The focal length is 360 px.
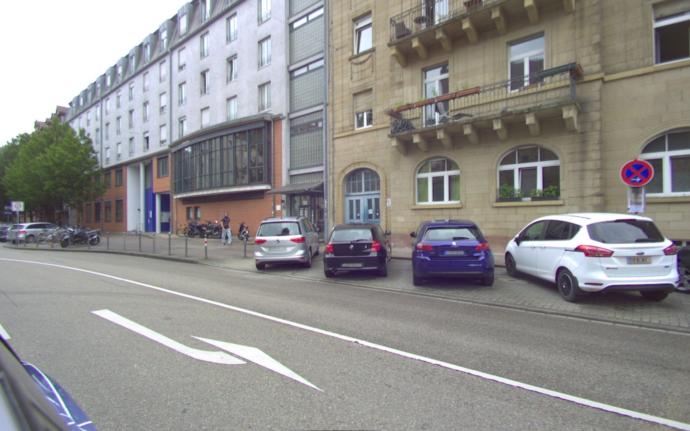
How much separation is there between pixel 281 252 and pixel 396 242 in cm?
608

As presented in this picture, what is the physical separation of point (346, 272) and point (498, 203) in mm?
6727

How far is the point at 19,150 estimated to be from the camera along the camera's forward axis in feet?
142

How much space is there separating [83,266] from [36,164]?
113 ft

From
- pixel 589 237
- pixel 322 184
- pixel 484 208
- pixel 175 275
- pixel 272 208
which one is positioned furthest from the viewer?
pixel 272 208

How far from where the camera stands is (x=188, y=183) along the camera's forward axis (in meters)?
26.8

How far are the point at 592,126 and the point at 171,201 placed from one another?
29.3 meters

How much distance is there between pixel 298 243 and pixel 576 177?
8.87 meters

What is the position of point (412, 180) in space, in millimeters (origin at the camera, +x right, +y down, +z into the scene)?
(3031, -1382, 14968)

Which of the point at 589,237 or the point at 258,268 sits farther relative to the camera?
the point at 258,268

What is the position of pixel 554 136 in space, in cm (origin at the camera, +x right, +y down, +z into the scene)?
(694, -244, 1156)

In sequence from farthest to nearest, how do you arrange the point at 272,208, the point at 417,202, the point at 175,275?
the point at 272,208 → the point at 417,202 → the point at 175,275

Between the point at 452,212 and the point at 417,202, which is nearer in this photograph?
the point at 452,212

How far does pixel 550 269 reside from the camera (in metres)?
7.19

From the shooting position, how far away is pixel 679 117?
9.97 m

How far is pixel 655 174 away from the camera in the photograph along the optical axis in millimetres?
7931

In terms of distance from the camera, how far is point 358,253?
9.01m

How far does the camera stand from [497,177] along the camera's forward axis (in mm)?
12811

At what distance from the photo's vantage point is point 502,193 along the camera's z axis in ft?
42.4

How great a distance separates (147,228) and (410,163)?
29786 mm

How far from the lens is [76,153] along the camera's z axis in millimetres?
35650

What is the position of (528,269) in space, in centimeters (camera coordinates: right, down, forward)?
(431, 123, 818)

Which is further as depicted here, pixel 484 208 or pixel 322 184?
pixel 322 184
